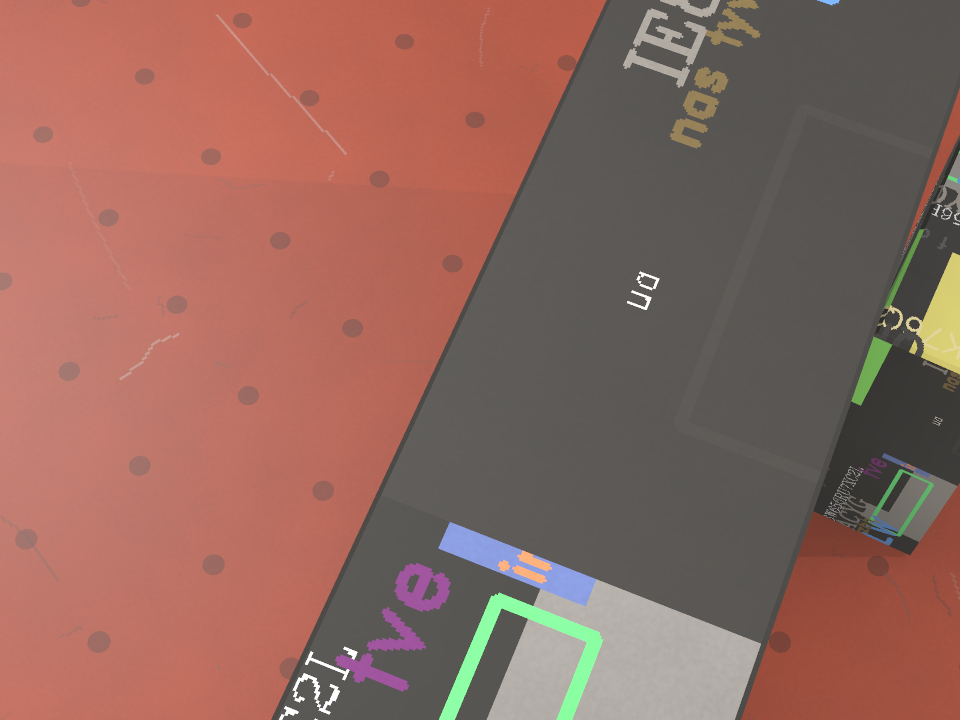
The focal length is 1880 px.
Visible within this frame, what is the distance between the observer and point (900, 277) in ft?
1.18

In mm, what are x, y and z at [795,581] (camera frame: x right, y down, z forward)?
(70, 49, 419)

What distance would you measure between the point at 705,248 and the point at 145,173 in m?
0.22

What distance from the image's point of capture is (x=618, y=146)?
0.918 feet

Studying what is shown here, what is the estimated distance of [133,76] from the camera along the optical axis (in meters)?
0.47

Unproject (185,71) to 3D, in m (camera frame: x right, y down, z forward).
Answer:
(-0.074, -0.073, 0.474)

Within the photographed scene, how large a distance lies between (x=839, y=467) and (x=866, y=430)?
0.02m

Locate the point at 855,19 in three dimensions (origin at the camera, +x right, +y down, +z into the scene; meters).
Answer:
(0.058, -0.053, 0.292)

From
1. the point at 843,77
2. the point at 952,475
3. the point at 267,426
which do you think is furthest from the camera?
the point at 267,426

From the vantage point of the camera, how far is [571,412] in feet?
0.85

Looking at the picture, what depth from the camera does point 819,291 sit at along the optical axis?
270 mm

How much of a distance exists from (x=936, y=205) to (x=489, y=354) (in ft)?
0.46

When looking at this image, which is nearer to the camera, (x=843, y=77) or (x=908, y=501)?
(x=843, y=77)

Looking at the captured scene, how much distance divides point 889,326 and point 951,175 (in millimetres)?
37

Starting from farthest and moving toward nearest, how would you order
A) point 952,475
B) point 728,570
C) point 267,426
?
point 267,426, point 952,475, point 728,570

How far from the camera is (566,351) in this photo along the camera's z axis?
26.4 centimetres

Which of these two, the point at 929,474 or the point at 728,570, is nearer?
the point at 728,570

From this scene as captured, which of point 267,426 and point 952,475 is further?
point 267,426

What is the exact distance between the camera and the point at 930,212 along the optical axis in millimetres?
367

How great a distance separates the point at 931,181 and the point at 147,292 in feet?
0.64

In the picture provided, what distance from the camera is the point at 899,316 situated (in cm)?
35.6

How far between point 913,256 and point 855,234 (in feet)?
0.30

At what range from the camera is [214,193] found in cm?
45.8
